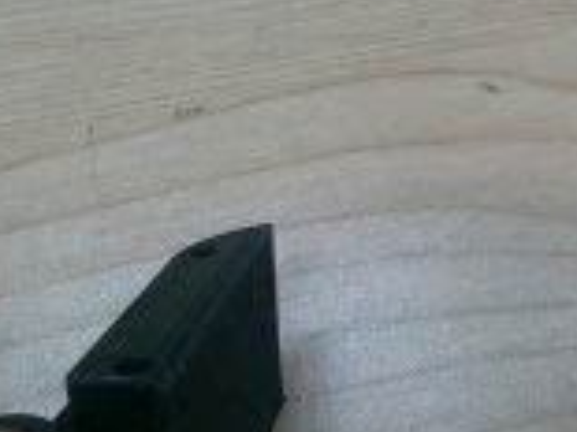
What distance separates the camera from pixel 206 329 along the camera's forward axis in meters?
0.076

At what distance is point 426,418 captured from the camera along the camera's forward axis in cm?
10.2

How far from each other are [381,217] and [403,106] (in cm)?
2.1

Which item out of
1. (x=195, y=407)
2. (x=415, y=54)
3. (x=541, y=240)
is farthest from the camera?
(x=415, y=54)

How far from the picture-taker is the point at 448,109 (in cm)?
12.8

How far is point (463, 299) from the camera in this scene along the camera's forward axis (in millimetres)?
110

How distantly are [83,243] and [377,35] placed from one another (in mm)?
58

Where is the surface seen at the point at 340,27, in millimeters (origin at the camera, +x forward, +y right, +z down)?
(140, 9, -32)

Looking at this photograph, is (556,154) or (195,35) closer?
(556,154)

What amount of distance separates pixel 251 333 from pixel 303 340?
2.6cm

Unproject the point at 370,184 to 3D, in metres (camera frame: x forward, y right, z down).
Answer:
(0.123, 0.013, -0.005)

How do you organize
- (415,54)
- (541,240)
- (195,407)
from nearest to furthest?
(195,407)
(541,240)
(415,54)

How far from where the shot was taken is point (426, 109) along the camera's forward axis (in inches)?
5.06

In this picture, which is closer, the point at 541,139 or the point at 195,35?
the point at 541,139

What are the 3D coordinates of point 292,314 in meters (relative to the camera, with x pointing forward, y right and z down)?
(0.113, 0.001, 0.014)

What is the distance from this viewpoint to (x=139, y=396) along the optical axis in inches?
2.66

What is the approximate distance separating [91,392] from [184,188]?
0.062 m

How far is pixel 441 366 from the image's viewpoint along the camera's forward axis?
10.6 cm

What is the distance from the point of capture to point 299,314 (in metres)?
0.113

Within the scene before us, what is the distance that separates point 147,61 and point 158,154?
0.020 m

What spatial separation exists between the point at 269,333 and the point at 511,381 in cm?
3.5

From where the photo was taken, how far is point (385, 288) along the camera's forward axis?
0.371 feet

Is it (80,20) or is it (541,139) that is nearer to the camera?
(541,139)
